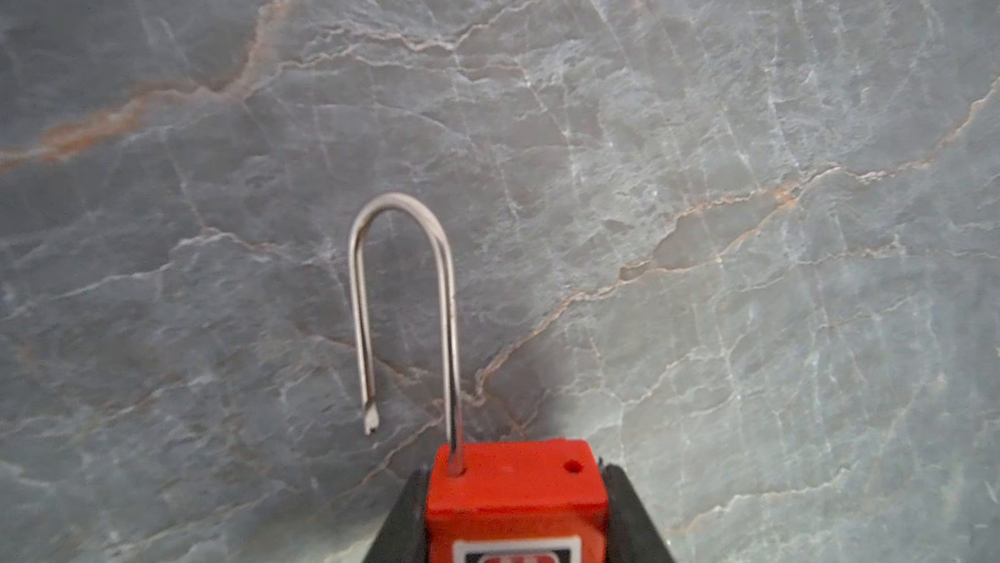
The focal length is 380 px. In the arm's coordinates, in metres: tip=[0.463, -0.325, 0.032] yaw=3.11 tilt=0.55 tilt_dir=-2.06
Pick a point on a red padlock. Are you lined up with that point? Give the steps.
Red padlock: at (516, 507)
Where the gripper would land: (505, 497)
Gap right in the picture ≈ -0.002 m
Gap up in the picture ≈ 0.007 m (measured parallel to the ground, though from here the point appears below the landing spot)
Picture right, in the arm's axes = (cos(yaw), sin(yaw)) = (cos(3.11), sin(3.11)) = (-1.000, 0.032)
Picture up, in the arm's axes = (-sin(yaw), cos(yaw)) = (-0.032, -1.000)
Move = gap right × picture right + gap up × picture up = -0.002 × (-1.000, 0.032) + 0.007 × (-0.032, -1.000) = (0.002, -0.007) m
Target = tip + move = (0.463, -0.325) + (0.002, -0.007) = (0.465, -0.332) m
Length of the move = √(0.002² + (-0.007)²) = 0.007 m
Lined up (within 0.02 m)? 0.007 < 0.02, so yes
